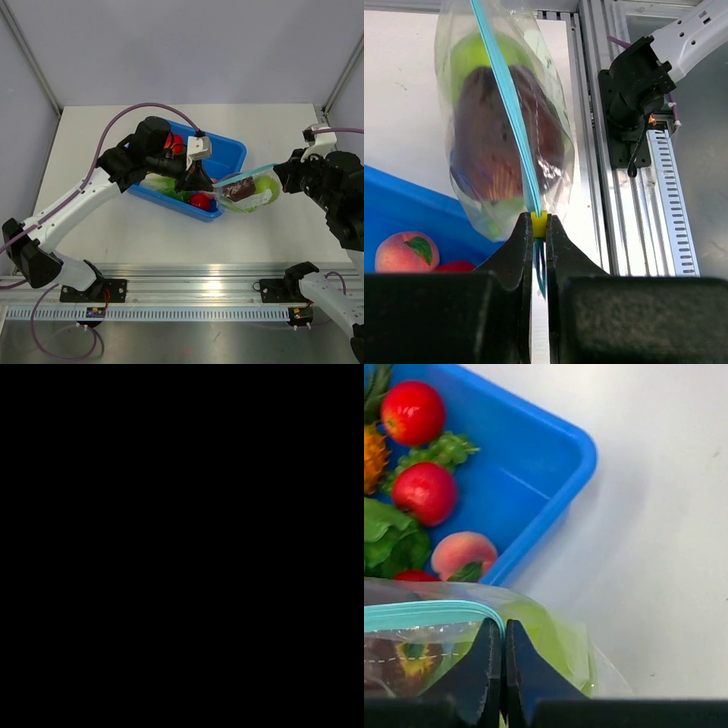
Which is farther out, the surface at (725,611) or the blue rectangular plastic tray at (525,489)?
the blue rectangular plastic tray at (525,489)
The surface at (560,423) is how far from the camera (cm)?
about 43.3 centimeters
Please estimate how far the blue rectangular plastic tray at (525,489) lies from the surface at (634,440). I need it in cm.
about 16.0 centimeters
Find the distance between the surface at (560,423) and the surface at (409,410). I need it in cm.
about 20.4 centimeters
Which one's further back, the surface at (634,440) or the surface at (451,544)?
the surface at (634,440)
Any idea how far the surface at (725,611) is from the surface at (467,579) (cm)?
about 28.9 centimeters
